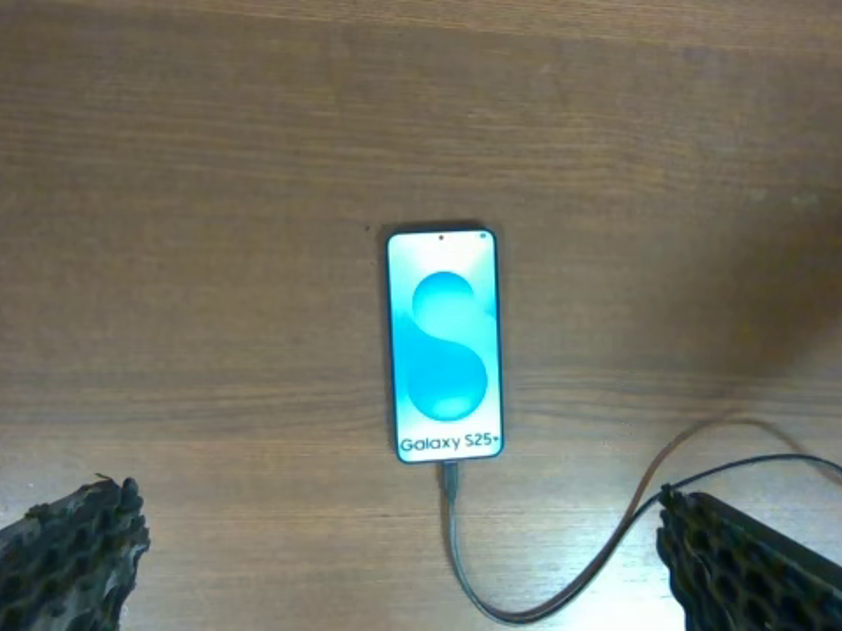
<question>Find the left/right offset of the phone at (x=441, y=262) relative to the tips of the gripper. Give it in inches.</question>
<answer>0.7 inches to the right</answer>
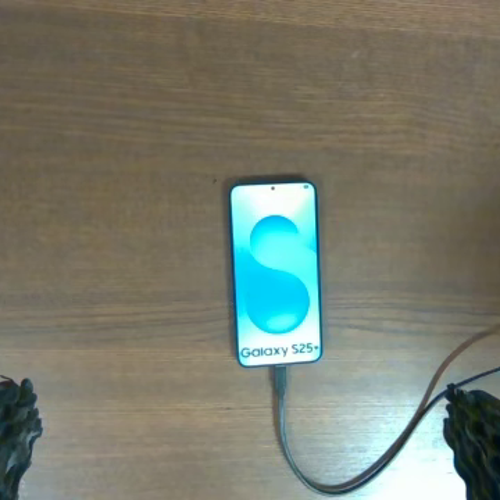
<question>Find the left/right offset of the phone relative to the tips of the gripper. Give it in inches.</question>
<answer>0.8 inches to the right</answer>
